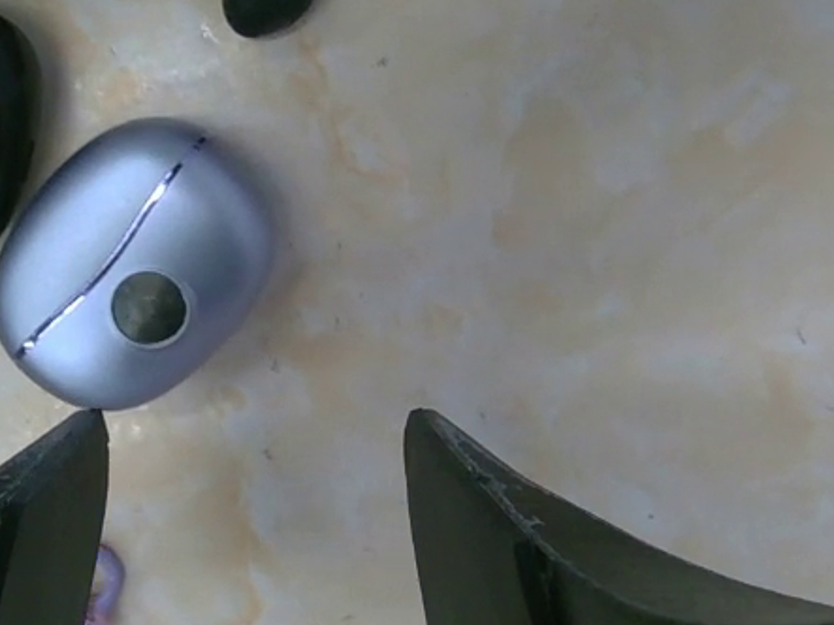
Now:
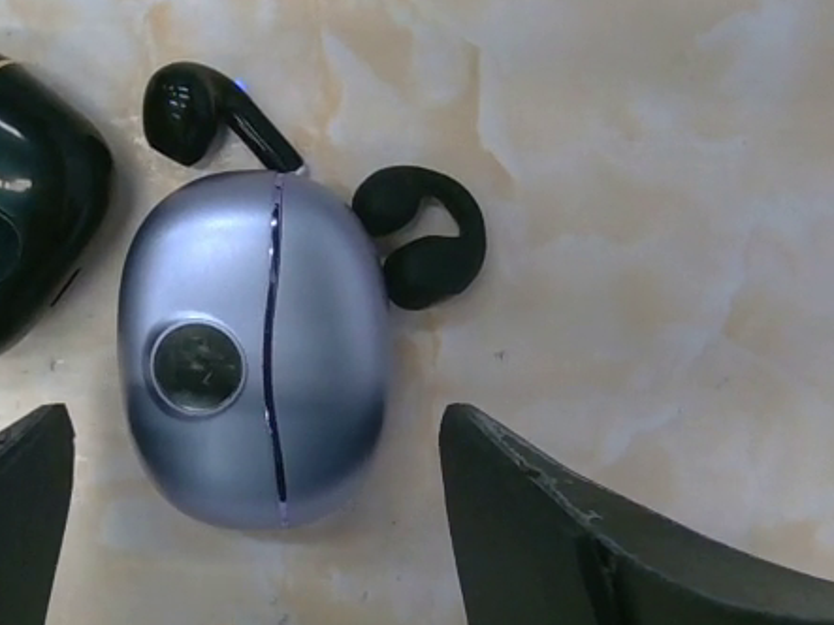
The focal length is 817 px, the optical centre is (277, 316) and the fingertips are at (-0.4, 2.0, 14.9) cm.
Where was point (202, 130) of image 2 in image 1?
out of view
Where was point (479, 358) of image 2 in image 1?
[364, 75]
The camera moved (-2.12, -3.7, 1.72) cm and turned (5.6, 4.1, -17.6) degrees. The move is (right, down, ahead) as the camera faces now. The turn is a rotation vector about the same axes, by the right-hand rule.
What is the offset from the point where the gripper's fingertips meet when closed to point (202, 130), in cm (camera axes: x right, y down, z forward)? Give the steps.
Same point in image 1: out of view, so can't triangulate
Depth by eye ≈ 14.6 cm
Right of the camera = (x - centre x) * depth / focal length = (202 - 277) * 14.6 / 817 = -1.3 cm
Down from the camera = (y - centre y) * depth / focal length = (130 - 316) * 14.6 / 817 = -3.3 cm
Offset = (right, down, depth) - fingertips = (-1.3, -3.3, 14.6) - (-0.4, 2.0, 14.9) = (-0.9, -5.3, -0.3) cm
Between the fingers? no
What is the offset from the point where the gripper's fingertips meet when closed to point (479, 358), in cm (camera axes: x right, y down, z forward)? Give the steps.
Same point in image 1: (364, 75)
Lens distortion: small
Without the rotation = (364, 75) rotated by (-5.6, -4.1, 17.6) degrees = (360, 187)
Disparity in y = 187 - 358 = -171 px
Pixels from centre = 187 - 316 = -129 px
Depth = (focal length * move down - pixels from centre * move ahead) / disparity = (817 * (-3.7) - (-129) * 1.72) / (-171) = (-3022.9 - (-221.88)) / (-171) = -2801.02 / (-171) = 16.4 cm
Right of the camera = (x - centre x) * depth / focal length = (479 - 277) * 16.4 / 817 = 4.1 cm
Down from the camera = (y - centre y) * depth / focal length = (358 - 316) * 16.4 / 817 = 0.8 cm
Offset = (right, down, depth) - fingertips = (4.1, 0.8, 16.4) - (-0.4, 2.0, 14.9) = (4.5, -1.2, 1.5) cm
Between the fingers? no
